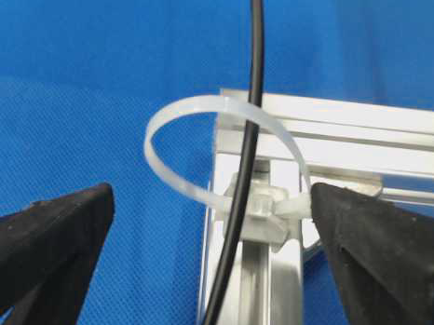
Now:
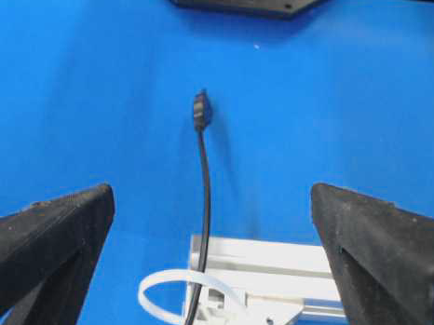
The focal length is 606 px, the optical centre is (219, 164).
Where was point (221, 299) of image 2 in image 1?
[266, 173]
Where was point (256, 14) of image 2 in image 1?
out of view
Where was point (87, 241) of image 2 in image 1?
on the gripper
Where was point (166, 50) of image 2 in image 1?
out of view
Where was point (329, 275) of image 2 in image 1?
[421, 146]
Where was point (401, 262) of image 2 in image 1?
on the gripper
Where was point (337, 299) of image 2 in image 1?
out of view
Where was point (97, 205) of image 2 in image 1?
on the gripper
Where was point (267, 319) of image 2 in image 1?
hidden
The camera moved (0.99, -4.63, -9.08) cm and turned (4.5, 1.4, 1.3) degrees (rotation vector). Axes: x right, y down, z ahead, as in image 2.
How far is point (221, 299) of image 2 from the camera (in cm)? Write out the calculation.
Same point in image 1: (266, 173)
Lens distortion: small
Without the rotation = (266, 173) rotated by (-4.5, -1.4, -1.3) degrees = (252, 220)
Parallax in y = 220 - 299 = -79 px
Pixels from centre = 220 - 164 = 56 px
Depth = (focal length * move down - pixels from centre * move ahead) / parallax = (606 * (-4.63) - 56 * (-9.08)) / (-79) = (-2805.78 - (-508.48)) / (-79) = -2297.3 / (-79) = 29.1 cm
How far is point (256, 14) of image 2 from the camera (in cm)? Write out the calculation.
Same point in image 1: out of view, so can't triangulate
Depth ~ 45.6 cm
